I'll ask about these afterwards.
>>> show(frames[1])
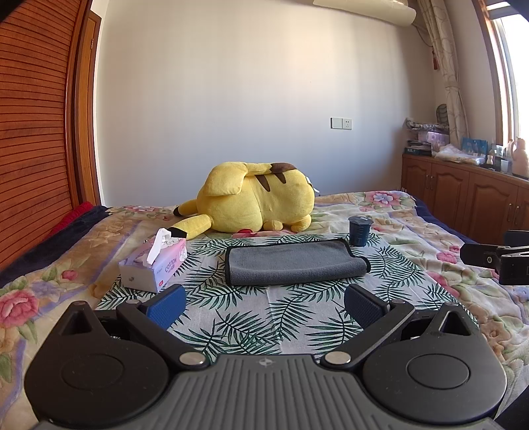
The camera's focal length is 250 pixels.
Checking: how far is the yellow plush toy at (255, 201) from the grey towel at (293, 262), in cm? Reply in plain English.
Estimated: 29.3 cm.
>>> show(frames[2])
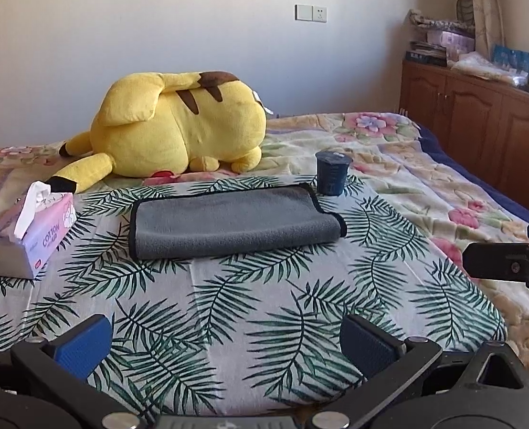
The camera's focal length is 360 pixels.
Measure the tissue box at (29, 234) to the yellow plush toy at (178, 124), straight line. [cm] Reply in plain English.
I'd say 40.7 cm.
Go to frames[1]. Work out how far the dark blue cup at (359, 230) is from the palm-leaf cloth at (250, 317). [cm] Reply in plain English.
Close to 37.6 cm.
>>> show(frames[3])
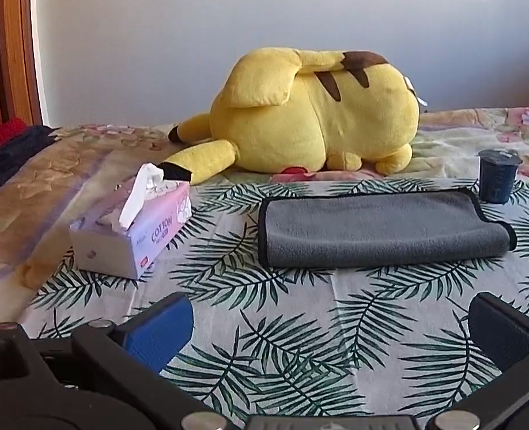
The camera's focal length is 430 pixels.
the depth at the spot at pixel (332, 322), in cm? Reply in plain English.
It's about 36.5 cm away.
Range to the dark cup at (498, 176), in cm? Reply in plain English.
I'd say 54.0 cm.
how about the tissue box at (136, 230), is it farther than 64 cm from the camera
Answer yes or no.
no
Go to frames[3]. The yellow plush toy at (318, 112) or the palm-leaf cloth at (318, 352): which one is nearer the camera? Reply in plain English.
That would be the palm-leaf cloth.
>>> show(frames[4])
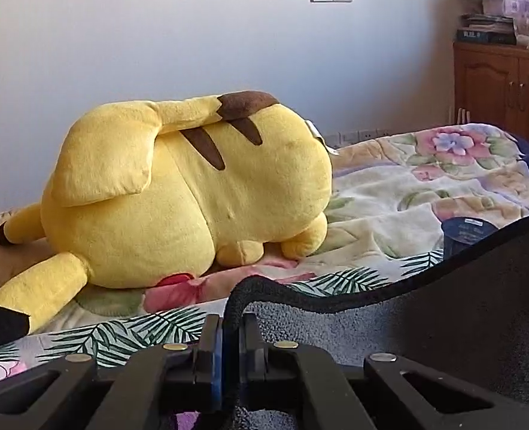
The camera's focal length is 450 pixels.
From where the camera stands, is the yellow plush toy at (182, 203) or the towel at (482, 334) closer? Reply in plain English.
The towel, it seems.
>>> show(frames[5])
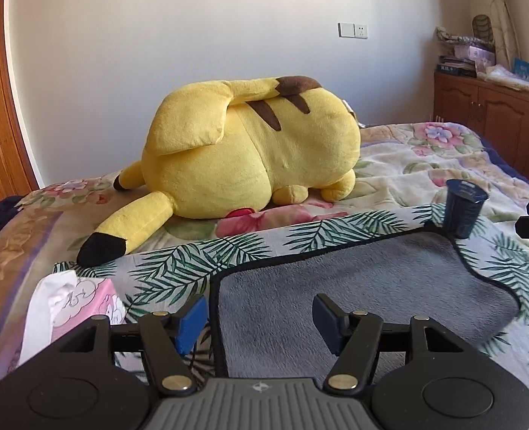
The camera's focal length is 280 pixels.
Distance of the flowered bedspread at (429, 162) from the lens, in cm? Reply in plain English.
59.8 cm.
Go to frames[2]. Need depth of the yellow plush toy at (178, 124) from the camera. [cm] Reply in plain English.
It's roughly 69.9 cm from the lens.
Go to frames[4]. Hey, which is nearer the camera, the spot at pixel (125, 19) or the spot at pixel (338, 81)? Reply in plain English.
The spot at pixel (125, 19) is closer to the camera.
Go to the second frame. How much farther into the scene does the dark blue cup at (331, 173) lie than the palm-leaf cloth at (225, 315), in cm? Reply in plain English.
Roughly 25.5 cm farther from the camera.
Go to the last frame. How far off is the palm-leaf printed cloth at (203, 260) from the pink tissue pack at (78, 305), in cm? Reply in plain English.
Roughly 16.2 cm.
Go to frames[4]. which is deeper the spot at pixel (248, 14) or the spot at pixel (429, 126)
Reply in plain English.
That would be the spot at pixel (429, 126).
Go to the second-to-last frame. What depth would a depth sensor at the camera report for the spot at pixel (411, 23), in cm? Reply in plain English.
Its depth is about 159.1 cm.
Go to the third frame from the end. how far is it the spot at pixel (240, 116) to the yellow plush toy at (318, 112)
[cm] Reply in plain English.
Roughly 13.7 cm.
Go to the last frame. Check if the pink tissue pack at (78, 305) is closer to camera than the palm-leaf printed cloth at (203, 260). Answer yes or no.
yes
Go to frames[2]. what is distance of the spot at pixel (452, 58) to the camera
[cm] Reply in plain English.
147.8 cm, roughly.
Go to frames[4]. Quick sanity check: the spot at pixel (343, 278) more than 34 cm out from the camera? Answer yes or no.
yes
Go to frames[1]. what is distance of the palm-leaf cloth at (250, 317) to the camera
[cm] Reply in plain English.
36.3 cm or so.
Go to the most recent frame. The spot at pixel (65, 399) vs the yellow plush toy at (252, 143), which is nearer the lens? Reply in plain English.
Closer: the spot at pixel (65, 399)
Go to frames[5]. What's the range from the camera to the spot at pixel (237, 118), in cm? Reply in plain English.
Approximately 42.8 cm.
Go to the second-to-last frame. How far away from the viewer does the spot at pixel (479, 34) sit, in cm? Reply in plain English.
It's about 152.7 cm away.
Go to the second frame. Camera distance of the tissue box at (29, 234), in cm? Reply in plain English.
Depth: 36.6 cm.
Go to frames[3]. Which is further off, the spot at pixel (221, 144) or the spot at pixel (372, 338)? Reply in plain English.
The spot at pixel (221, 144) is more distant.
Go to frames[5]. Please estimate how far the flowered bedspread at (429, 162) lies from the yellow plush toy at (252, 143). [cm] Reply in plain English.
Approximately 45.7 cm.
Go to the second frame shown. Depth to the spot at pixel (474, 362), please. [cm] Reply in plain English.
Around 7.7 cm.
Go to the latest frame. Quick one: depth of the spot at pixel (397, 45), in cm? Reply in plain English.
126.4 cm from the camera.
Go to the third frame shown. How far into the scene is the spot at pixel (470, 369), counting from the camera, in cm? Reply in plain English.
About 29.1 cm from the camera.
